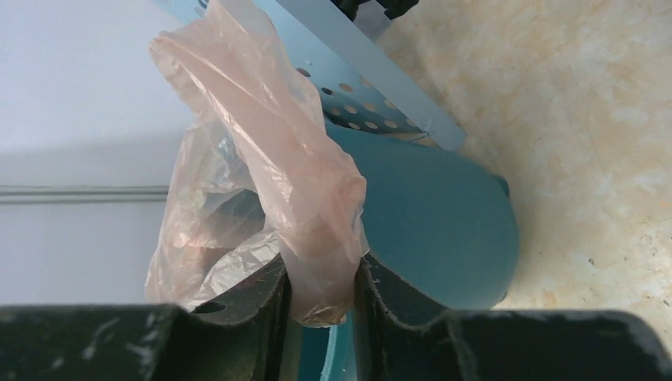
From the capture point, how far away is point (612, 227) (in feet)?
1.00

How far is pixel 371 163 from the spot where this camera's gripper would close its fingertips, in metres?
0.10

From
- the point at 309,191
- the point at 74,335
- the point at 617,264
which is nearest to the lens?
the point at 74,335

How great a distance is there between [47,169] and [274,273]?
849 mm

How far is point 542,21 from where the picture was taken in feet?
1.15

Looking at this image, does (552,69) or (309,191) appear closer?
(309,191)

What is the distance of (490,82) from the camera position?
39.6cm

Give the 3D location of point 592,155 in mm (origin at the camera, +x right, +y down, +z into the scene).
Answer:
(239, -35, 316)

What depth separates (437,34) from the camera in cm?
45.4

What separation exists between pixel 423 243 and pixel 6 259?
2.804 feet

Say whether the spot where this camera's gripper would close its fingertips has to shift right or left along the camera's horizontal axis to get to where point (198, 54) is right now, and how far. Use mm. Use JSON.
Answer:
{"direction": "left", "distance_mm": 46}

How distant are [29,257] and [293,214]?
871mm

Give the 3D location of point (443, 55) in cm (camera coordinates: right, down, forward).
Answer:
(14.1, -18.0, 44.7)

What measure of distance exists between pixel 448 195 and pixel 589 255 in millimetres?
162

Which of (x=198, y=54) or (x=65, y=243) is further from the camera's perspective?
(x=65, y=243)

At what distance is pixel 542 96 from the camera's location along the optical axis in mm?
350

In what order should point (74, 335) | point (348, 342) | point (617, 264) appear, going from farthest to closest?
1. point (617, 264)
2. point (348, 342)
3. point (74, 335)

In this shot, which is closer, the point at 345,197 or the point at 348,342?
the point at 345,197

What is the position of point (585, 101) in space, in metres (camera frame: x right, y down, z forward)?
(0.235, -0.086, 0.320)

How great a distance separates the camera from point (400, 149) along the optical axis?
279 mm

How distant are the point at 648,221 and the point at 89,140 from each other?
84.0 cm

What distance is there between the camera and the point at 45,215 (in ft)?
2.45

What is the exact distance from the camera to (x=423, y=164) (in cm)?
28.2

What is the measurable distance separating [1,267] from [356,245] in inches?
34.65

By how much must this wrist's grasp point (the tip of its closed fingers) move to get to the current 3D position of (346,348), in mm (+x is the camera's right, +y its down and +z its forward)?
(10, 66, 43)

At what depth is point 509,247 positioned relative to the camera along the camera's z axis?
0.33 meters

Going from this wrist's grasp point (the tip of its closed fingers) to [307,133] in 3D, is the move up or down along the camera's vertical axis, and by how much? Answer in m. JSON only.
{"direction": "up", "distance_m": 0.041}
